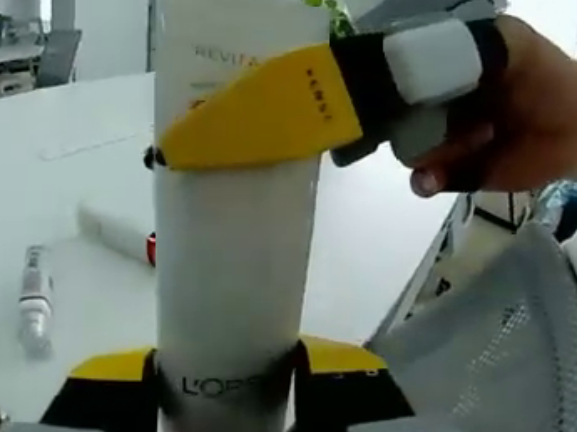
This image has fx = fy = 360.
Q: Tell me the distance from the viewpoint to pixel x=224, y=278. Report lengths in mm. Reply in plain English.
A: The image puts pixel x=224, y=278 at a depth of 82 millimetres.
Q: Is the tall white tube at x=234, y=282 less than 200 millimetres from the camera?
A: yes
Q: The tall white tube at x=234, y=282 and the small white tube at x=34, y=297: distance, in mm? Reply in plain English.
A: The tall white tube at x=234, y=282 and the small white tube at x=34, y=297 are 269 millimetres apart.
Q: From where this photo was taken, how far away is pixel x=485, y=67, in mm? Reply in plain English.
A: Looking through the camera, pixel x=485, y=67 is about 99 millimetres away.
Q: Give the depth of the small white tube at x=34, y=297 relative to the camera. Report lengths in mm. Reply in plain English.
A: The z-distance from the camera to the small white tube at x=34, y=297 is 245 millimetres.
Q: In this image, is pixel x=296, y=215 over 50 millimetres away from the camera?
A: yes
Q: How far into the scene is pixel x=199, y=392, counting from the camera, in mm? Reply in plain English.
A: Judging by eye, pixel x=199, y=392 is 90 millimetres from the camera.
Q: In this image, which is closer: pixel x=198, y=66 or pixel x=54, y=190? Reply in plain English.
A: Between pixel x=54, y=190 and pixel x=198, y=66, the nearer to the camera turns out to be pixel x=198, y=66.
